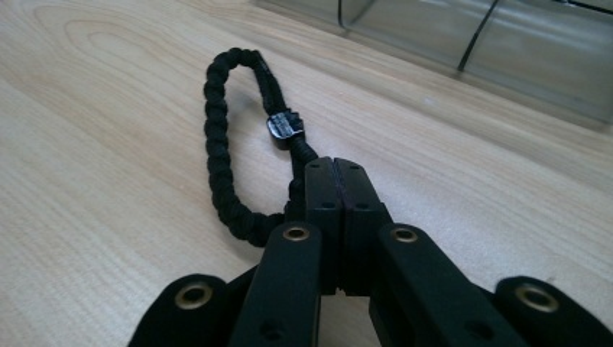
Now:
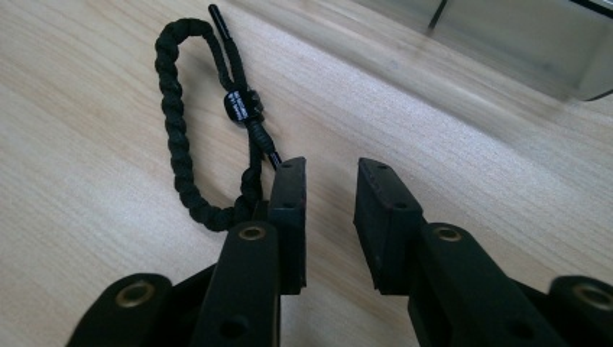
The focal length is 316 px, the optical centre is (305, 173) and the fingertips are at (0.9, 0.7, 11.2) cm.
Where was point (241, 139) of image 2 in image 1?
[280, 159]
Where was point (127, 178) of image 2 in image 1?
[154, 194]
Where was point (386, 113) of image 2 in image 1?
[425, 139]
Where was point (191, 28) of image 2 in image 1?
[242, 55]
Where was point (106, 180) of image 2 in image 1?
[130, 195]
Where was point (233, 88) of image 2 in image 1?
[276, 111]
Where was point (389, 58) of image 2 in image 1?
[423, 95]
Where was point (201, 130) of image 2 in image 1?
[239, 152]
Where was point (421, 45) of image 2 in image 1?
[452, 86]
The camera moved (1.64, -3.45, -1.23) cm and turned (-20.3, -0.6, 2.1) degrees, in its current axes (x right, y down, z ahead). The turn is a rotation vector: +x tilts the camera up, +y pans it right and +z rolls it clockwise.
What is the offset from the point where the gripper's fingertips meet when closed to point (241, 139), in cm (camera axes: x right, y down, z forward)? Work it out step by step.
Match in image 1: (280, 159)
Lens distortion: small
Without the rotation = (280, 159) rotated by (20.3, 0.6, -2.1) degrees = (279, 41)
Shift in y = 41 - 139 = -98 px
Pixels from centre = 41 - 173 = -132 px
Depth = (focal length × move down - pixels from centre × move ahead) / shift = (316 × (-3.45) - (-132) × (-1.23)) / (-98) = (-1090.2 - 162.36) / (-98) = -1252.56 / (-98) = 12.8 cm
Right of the camera = (x - centre x) × depth / focal length = (241 - 305) × 12.8 / 316 = -2.6 cm
Down from the camera = (y - centre y) × depth / focal length = (139 - 173) × 12.8 / 316 = -1.4 cm
Offset = (right, down, depth) - fingertips = (-2.6, -1.4, 12.8) - (0.9, 0.7, 11.2) = (-3.5, -2.1, 1.6) cm
Between the fingers? no
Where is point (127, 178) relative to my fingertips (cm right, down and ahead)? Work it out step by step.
Match in image 1: (154, 194)
Lens distortion: small
Without the rotation = (154, 194) rotated by (20.3, 0.6, -2.1) degrees = (151, 85)
Shift in y = 85 - 178 = -93 px
Pixels from centre = 85 - 173 = -88 px
Depth = (focal length × move down - pixels from centre × move ahead) / shift = (316 × (-3.45) - (-88) × (-1.23)) / (-93) = (-1090.2 - 108.24) / (-93) = -1198.44 / (-93) = 12.9 cm
Right of the camera = (x - centre x) × depth / focal length = (127 - 305) × 12.9 / 316 = -7.3 cm
Down from the camera = (y - centre y) × depth / focal length = (178 - 173) × 12.9 / 316 = 0.2 cm
Offset = (right, down, depth) - fingertips = (-7.3, 0.2, 12.9) - (0.9, 0.7, 11.2) = (-8.2, -0.5, 1.7) cm
Between the fingers? no
